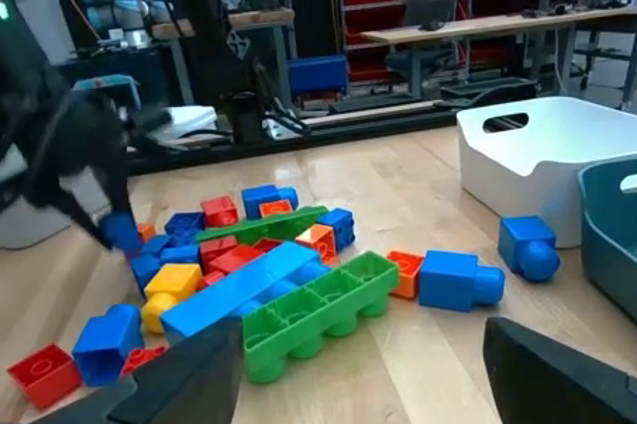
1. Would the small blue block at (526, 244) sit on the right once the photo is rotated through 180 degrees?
no
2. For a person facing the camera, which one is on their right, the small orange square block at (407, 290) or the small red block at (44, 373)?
the small red block
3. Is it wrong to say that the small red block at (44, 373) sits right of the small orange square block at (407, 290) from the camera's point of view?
yes
